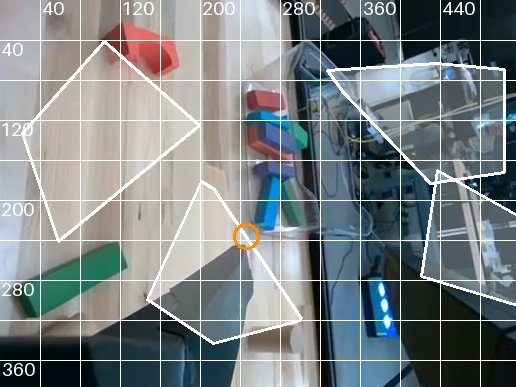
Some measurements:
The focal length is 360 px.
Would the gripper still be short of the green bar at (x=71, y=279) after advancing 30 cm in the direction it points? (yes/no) No
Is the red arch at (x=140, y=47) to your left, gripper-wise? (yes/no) Yes
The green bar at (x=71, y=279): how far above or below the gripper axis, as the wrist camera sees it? 8.9 cm down
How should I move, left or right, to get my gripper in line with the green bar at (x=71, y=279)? Left
